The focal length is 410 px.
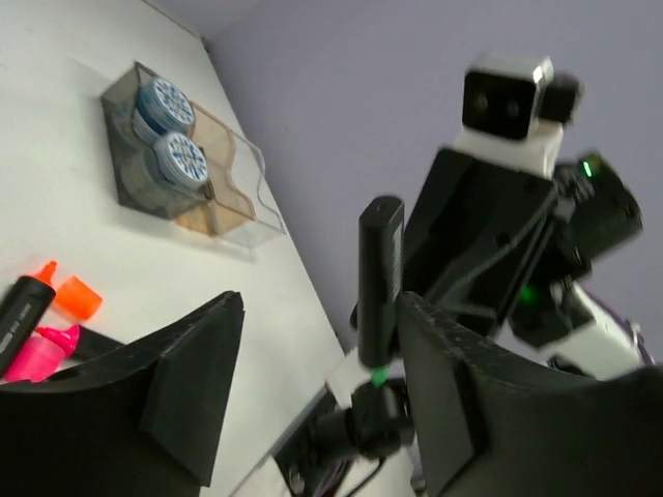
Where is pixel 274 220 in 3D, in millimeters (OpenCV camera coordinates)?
(-95, -54, 638)

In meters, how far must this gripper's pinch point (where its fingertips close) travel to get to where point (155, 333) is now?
0.06

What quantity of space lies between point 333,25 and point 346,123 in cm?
19.3

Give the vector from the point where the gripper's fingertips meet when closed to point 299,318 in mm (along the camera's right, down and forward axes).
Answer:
(-52, 91, 528)

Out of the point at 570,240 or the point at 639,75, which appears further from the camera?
the point at 639,75

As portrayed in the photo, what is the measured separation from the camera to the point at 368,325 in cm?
16.2

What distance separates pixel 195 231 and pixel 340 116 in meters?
0.41

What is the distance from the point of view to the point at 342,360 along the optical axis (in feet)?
2.44

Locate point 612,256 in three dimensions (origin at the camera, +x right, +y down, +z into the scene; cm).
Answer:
(46.2, 0.3, 66.7)

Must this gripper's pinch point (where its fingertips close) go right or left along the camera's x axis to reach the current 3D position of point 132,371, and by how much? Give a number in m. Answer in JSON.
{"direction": "left", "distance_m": 0.033}

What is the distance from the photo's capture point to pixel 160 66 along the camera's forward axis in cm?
62.0

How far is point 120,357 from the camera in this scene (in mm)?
86

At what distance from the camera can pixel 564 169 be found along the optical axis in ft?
0.90

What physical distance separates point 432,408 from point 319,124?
2.539ft

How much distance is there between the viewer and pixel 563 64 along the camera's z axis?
666 mm

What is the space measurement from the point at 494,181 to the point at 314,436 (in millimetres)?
427

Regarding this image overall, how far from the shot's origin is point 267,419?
0.49 m

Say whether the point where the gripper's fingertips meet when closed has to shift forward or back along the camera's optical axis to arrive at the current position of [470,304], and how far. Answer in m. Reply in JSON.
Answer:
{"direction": "forward", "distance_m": 0.069}

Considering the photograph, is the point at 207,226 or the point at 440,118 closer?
the point at 207,226

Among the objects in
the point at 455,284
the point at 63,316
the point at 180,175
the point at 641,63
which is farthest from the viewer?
the point at 641,63

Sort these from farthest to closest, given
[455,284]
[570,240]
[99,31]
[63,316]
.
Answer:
[99,31] > [63,316] > [570,240] > [455,284]

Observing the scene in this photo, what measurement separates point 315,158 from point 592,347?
59.6 cm

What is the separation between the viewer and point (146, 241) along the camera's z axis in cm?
43.5

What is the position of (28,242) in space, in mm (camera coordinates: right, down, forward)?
(-242, -9, 317)

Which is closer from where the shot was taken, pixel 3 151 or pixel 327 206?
pixel 3 151

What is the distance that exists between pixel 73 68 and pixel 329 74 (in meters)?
0.47

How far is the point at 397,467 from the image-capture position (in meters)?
0.77
